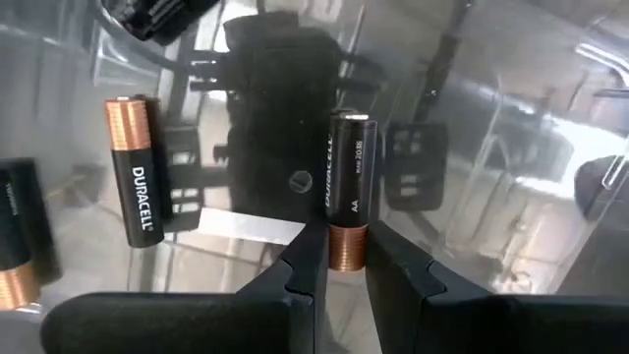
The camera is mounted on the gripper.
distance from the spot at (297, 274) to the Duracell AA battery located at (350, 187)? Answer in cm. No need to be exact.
roughly 3 cm

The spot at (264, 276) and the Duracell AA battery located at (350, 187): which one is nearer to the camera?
the spot at (264, 276)

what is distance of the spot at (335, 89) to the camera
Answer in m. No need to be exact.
roughly 0.09 m

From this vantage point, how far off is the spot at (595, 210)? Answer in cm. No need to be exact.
roughly 12 cm

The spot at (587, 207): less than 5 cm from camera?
no

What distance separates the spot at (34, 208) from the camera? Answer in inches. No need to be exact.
roughly 4 in

